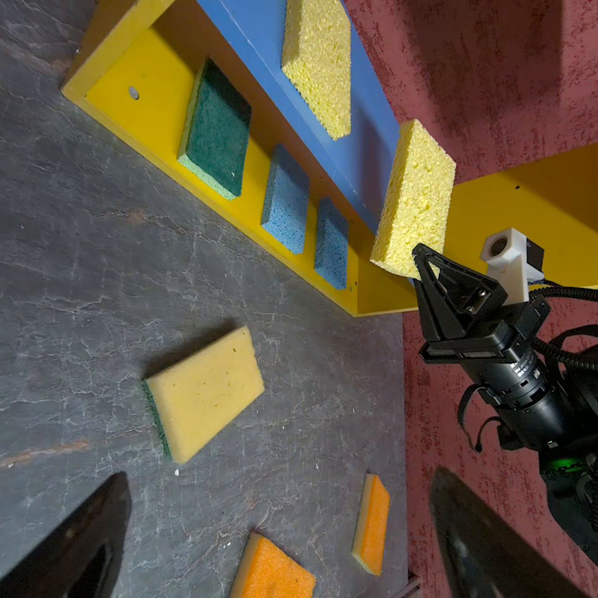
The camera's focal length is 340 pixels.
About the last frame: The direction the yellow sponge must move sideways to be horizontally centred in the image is left.
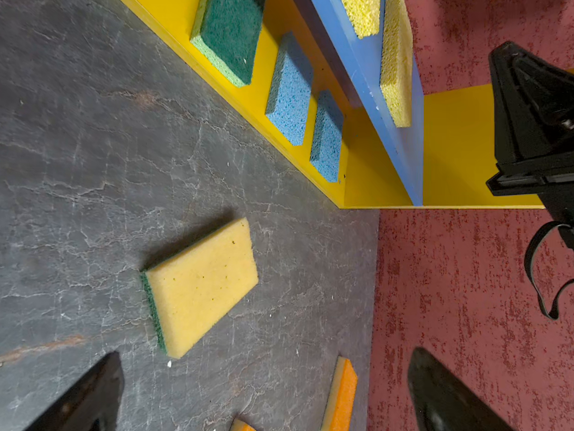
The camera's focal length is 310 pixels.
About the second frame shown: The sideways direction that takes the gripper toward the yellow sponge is right.
